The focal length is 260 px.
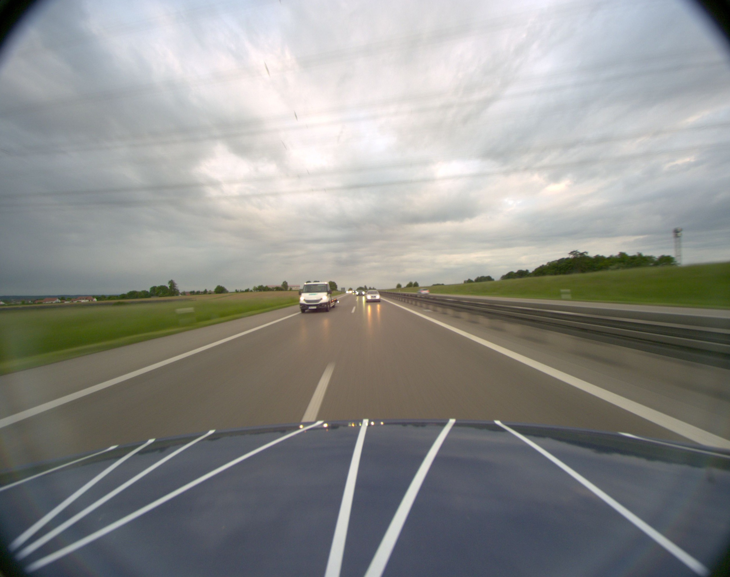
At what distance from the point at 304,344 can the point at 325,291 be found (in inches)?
450

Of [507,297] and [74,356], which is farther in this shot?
[507,297]

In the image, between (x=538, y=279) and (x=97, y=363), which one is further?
(x=538, y=279)

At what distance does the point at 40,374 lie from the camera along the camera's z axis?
592 centimetres

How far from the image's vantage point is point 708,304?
53.1 feet

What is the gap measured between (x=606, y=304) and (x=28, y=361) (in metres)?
31.0

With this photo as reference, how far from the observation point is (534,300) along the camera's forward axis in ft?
91.5

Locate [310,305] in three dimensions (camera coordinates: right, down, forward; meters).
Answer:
(-3.90, 1.01, 17.75)

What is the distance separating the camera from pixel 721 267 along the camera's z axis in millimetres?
21831

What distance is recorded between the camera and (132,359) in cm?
692

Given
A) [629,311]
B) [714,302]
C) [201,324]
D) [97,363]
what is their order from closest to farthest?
1. [97,363]
2. [201,324]
3. [629,311]
4. [714,302]

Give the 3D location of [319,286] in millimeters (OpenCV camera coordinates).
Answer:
(-3502, -370, 19130)

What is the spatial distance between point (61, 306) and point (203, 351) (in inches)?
576

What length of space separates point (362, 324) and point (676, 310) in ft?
61.2

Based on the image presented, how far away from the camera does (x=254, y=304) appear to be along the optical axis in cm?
2609

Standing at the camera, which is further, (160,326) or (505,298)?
(505,298)

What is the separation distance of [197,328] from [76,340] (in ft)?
12.8

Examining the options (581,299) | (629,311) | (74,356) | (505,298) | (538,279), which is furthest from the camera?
(538,279)

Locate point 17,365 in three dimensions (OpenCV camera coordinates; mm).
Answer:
(-9055, 1917, 6658)

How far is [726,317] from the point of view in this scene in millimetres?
12041

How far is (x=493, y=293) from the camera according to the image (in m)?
41.9

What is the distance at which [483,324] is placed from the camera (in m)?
11.8

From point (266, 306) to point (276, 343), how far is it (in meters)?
19.1
